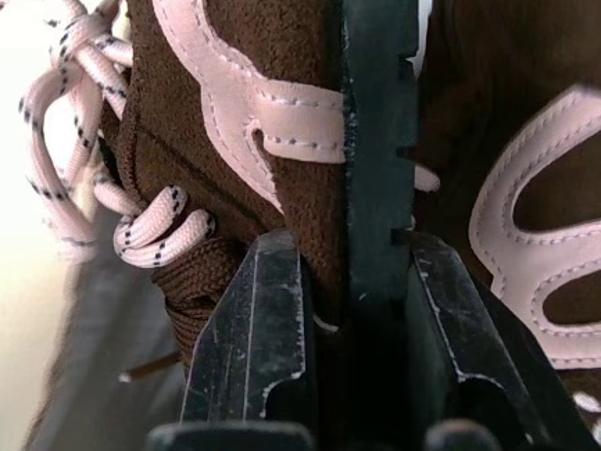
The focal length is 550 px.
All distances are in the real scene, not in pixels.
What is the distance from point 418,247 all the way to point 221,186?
40mm

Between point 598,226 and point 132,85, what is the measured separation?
9.8 centimetres

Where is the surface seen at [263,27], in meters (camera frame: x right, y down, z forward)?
(-0.005, -0.027, 0.074)

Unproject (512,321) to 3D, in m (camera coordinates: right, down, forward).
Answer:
(0.027, 0.012, 0.070)

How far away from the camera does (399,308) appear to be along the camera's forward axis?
8.2 centimetres

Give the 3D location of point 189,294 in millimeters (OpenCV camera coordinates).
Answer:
(-23, 14, 114)

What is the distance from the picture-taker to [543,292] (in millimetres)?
120

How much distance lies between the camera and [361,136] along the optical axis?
0.254 feet

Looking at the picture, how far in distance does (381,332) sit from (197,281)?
0.04 metres

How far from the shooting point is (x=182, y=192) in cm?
11.0

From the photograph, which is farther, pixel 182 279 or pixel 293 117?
pixel 182 279

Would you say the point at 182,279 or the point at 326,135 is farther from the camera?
the point at 182,279

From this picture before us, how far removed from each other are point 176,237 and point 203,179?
0.01 m

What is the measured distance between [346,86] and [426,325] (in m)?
0.03

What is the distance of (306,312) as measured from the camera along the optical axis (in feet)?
0.23

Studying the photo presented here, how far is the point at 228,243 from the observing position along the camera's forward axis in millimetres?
111

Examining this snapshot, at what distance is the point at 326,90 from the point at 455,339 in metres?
0.04

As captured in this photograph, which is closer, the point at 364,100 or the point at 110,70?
the point at 364,100

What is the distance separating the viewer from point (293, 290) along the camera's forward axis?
7.3 centimetres

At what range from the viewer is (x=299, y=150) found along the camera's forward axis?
3.05 inches

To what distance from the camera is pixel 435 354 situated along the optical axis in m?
0.07
